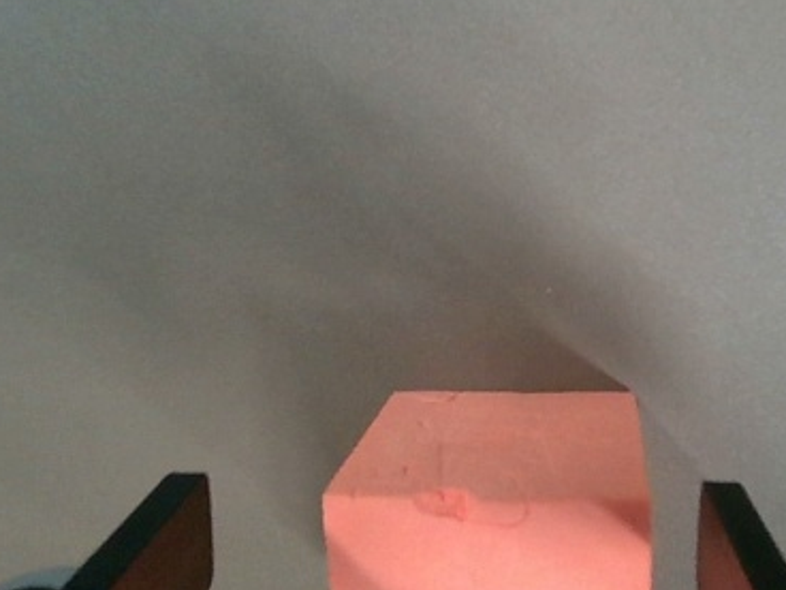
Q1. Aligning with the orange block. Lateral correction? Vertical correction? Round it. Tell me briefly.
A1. It needs 1 centimetre to the right and 1 centimetre up.

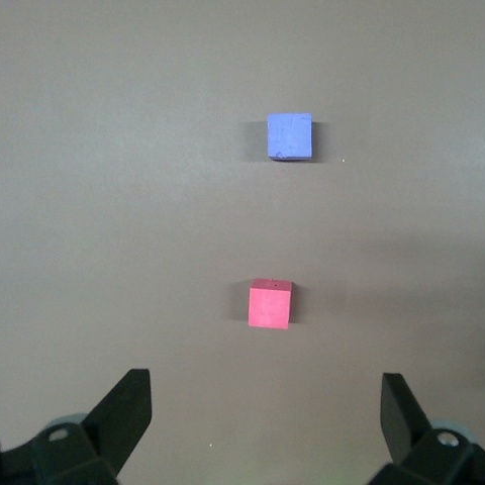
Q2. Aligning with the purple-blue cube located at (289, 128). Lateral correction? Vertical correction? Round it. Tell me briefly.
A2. It needs 1 centimetre to the right and 19 centimetres up.

